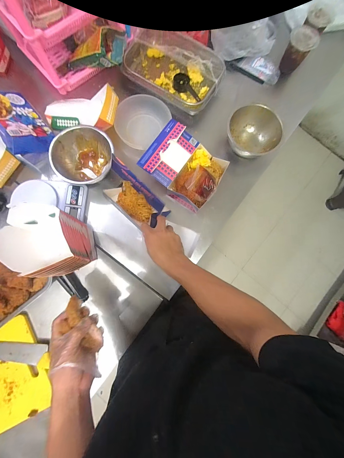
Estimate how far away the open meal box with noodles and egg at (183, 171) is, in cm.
58.5
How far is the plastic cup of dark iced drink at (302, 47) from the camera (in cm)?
65.9
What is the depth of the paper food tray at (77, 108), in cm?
59.5
